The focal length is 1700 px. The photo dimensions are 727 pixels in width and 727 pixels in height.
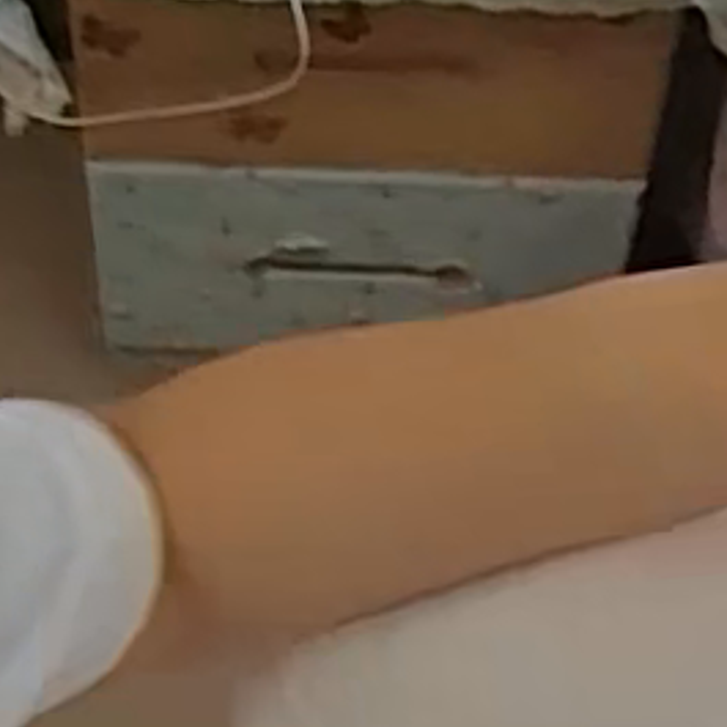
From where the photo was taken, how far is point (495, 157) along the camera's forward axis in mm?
976

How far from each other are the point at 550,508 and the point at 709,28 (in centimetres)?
57.4

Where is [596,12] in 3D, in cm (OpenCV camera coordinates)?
(12.1, -18.2, 87.3)

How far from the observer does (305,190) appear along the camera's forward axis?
101.4 centimetres

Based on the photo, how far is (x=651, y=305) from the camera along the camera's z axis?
30.0cm

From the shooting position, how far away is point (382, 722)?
0.42 metres

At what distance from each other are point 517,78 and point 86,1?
0.24 metres

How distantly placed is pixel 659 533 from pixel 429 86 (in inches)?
24.92

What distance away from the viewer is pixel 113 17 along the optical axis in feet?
2.91

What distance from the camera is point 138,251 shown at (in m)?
1.05

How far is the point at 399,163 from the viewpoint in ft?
3.26

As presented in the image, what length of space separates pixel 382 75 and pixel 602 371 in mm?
658

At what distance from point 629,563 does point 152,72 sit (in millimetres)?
625

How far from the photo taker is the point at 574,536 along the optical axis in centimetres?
35.6

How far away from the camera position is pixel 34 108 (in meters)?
0.92

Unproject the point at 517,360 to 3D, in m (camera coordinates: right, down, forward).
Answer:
(0.030, -0.001, 0.337)

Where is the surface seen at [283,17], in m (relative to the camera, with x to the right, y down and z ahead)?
(-0.041, -0.176, 0.862)
